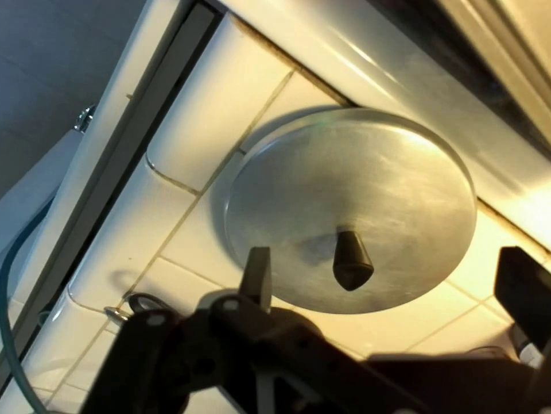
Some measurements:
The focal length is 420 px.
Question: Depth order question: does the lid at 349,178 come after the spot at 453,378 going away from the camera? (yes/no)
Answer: Yes

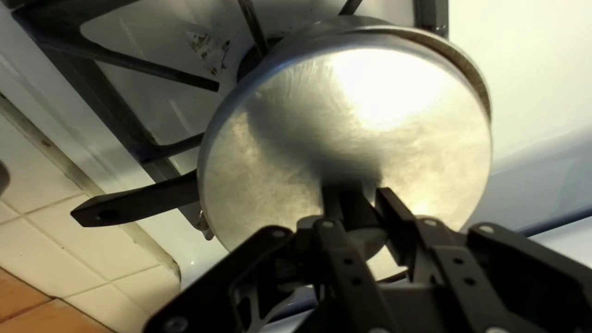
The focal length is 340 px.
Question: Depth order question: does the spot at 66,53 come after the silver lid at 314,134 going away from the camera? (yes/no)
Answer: Yes

